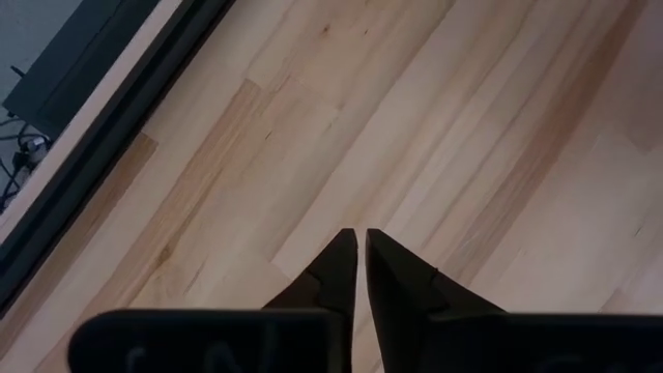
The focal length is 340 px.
- Distance of point (x=625, y=241) from the lens?
- 0.284 m
- How much distance lies between point (x=625, y=241) and point (x=472, y=213), point to point?
- 0.140 m
- Depth reading at point (x=472, y=213)?
- 0.269 m
- What's the z-distance of point (x=474, y=50) from the camera?
- 0.265 m
- Camera-to-point (x=52, y=276) range?
- 0.237 m
- depth of point (x=277, y=173)
- 0.253 m
- If you stretched a string from point (x=52, y=276) straight to point (x=79, y=285), how long would it be?
- 0.019 m
